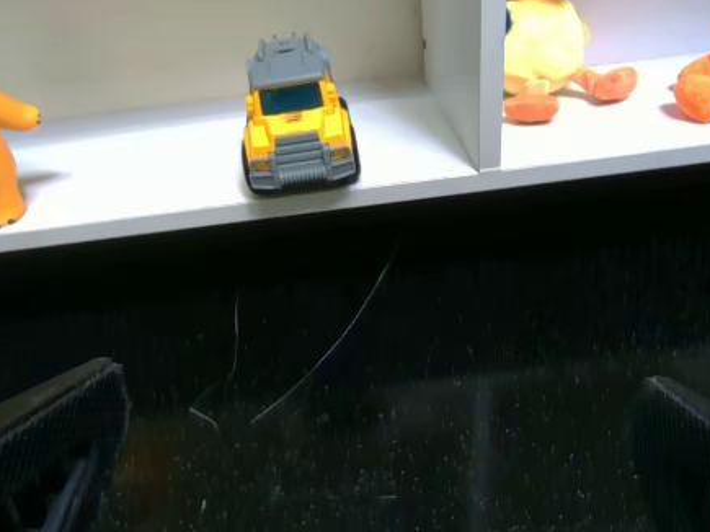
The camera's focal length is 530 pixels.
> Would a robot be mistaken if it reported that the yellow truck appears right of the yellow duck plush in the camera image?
yes
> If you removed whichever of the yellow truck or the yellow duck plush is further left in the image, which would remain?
the yellow duck plush
